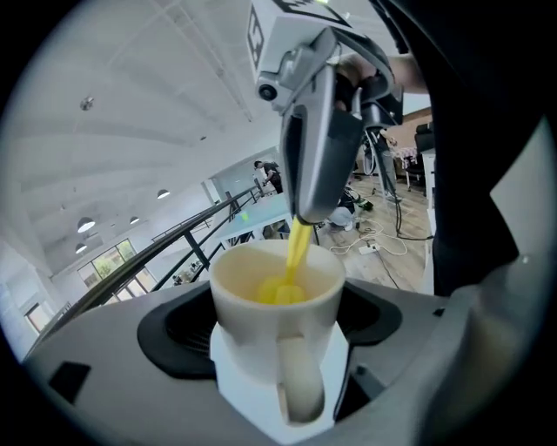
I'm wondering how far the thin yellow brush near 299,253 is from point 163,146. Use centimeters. 552 centimetres
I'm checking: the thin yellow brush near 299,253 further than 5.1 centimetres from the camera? yes
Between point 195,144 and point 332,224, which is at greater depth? point 195,144
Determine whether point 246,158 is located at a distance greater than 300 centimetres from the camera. yes
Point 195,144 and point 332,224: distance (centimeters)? 573 centimetres
